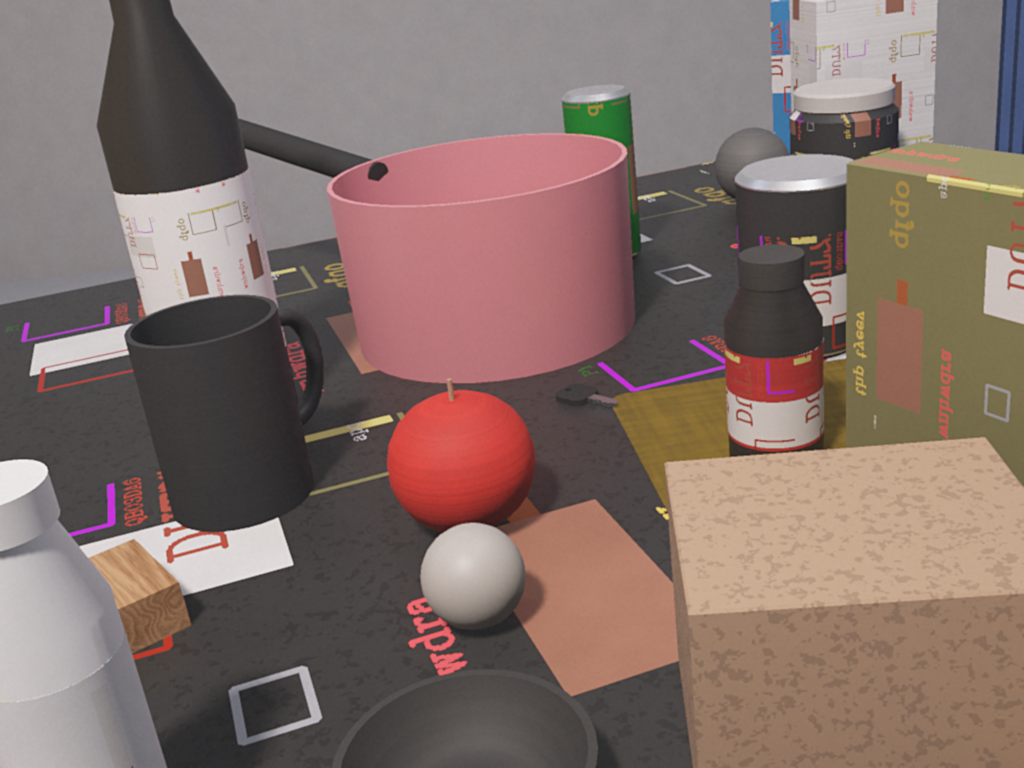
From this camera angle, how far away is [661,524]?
1.674 ft

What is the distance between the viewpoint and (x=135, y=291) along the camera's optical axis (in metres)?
0.973

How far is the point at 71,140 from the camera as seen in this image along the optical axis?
352.3 centimetres

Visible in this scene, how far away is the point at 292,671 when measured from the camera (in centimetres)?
44.1

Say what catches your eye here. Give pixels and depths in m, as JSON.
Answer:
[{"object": "bottle", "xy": [774, 356], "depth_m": 0.510}, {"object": "ball", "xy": [473, 576], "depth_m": 0.428}]

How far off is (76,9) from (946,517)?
11.704 feet

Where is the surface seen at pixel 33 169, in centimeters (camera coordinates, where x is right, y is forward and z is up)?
(-154.5, 356.1, 69.3)

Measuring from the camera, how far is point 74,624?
0.308 m

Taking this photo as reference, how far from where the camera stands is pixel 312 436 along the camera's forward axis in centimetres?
64.6

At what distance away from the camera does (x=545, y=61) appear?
11.170 ft

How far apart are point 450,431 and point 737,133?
23.24 inches

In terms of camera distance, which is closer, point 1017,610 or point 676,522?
point 1017,610

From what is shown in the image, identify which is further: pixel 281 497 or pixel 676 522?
pixel 281 497

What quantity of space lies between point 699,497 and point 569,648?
0.350 feet

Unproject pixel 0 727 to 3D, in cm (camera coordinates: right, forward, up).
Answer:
(-14.4, 31.1, -9.7)

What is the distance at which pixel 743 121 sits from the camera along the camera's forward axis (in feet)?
11.377

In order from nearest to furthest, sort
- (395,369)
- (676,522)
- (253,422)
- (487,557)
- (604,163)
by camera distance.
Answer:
(676,522), (487,557), (253,422), (395,369), (604,163)

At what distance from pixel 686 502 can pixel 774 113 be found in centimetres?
74.2
